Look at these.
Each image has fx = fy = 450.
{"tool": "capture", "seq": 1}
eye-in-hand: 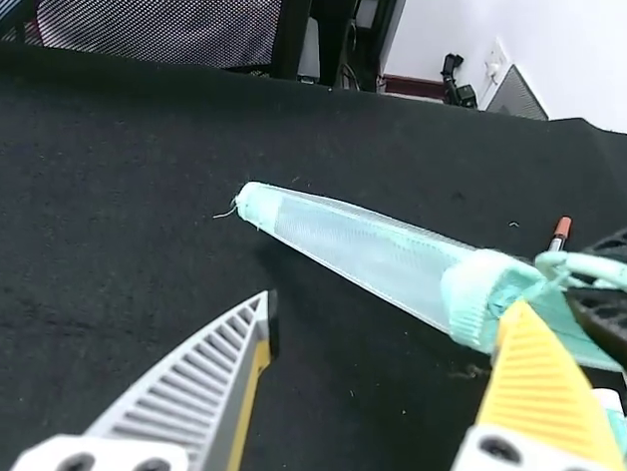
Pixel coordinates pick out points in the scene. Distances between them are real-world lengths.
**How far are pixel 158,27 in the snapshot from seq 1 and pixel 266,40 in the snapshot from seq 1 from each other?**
15.8 centimeters

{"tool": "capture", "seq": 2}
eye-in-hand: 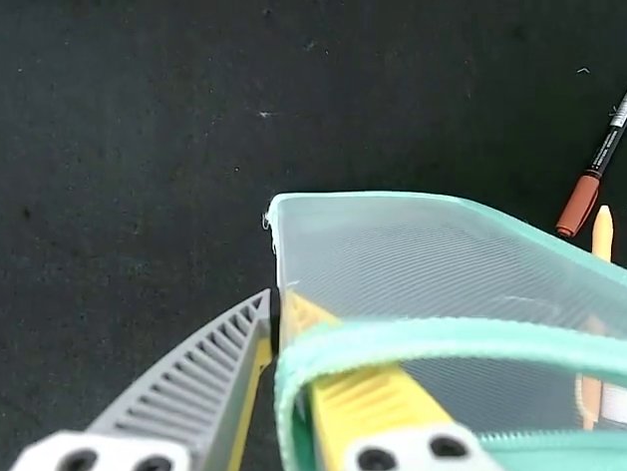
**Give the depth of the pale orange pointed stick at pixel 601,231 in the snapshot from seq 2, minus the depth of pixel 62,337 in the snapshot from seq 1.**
4.2 centimeters

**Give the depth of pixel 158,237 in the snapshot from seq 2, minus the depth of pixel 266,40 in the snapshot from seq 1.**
-37.8 centimeters

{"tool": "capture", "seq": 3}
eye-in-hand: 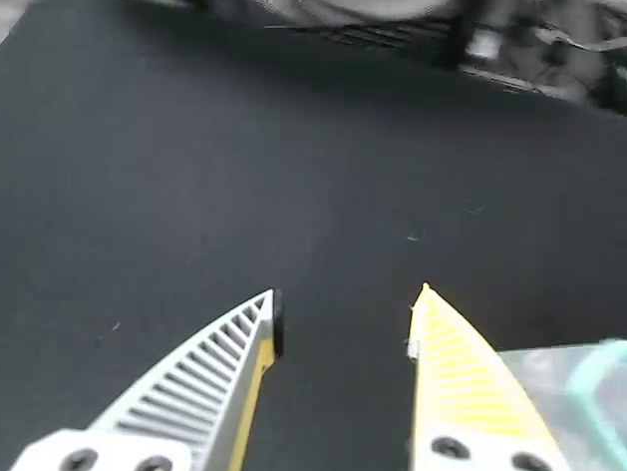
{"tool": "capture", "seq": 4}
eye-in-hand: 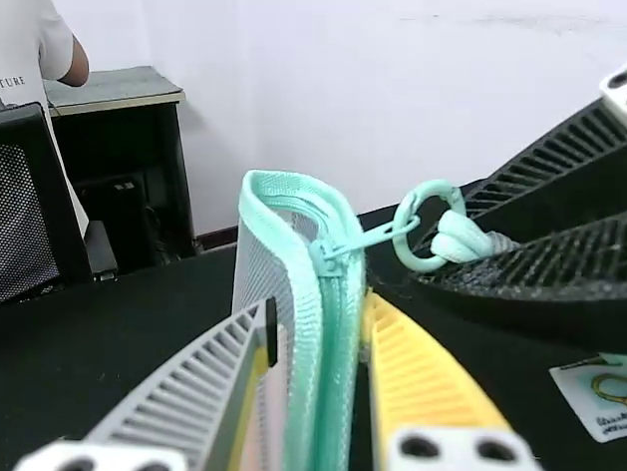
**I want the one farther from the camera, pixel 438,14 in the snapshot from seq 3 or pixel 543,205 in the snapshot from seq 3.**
pixel 438,14 in the snapshot from seq 3

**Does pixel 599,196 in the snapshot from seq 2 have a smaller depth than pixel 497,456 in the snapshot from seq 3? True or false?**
false

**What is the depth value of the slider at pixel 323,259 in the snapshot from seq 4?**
14.2 centimeters

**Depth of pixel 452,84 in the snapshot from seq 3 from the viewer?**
47.0 centimeters

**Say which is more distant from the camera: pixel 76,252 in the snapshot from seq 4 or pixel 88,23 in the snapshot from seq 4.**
pixel 88,23 in the snapshot from seq 4

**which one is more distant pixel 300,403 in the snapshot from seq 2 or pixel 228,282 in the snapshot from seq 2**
pixel 228,282 in the snapshot from seq 2

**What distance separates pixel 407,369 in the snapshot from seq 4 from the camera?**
10.1 centimeters

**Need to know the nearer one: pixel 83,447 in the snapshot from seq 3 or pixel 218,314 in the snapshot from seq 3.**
pixel 83,447 in the snapshot from seq 3

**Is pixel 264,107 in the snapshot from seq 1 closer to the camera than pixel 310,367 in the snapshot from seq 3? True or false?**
false

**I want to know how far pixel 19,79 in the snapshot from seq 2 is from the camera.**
29.9 centimeters

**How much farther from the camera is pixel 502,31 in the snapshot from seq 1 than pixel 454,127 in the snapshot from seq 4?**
51.8 centimeters

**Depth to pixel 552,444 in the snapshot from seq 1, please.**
7.5 centimeters

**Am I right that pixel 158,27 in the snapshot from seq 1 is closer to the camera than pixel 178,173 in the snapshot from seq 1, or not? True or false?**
false

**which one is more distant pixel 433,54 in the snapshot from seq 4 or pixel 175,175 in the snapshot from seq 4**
pixel 175,175 in the snapshot from seq 4

